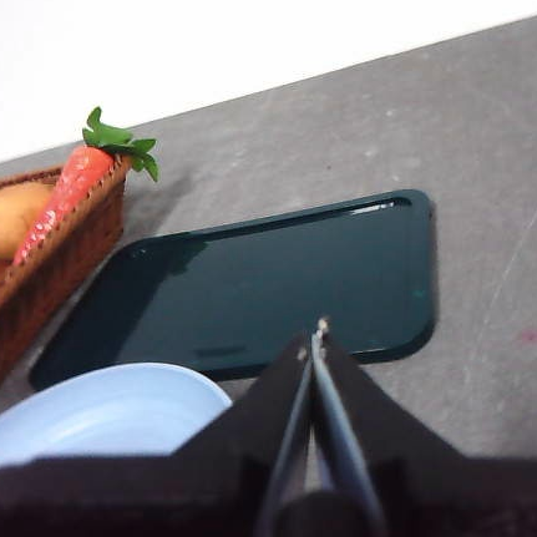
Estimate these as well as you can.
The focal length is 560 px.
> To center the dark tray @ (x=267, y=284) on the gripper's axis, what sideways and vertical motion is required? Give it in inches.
Aligning the claw with the dark tray @ (x=267, y=284) in the tool frame takes 1.2 inches left and 3.7 inches down.
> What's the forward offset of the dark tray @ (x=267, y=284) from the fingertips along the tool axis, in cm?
About 23.7 centimeters, forward only.
